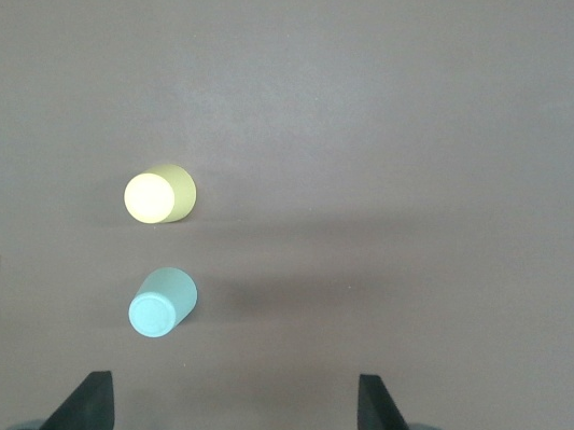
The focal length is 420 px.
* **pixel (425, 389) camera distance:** 23.0 in.
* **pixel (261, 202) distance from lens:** 21.5 in.
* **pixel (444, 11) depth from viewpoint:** 20.4 in.
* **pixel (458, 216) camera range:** 21.8 in.
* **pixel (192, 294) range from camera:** 21.1 in.
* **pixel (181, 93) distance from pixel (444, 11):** 13.2 in.
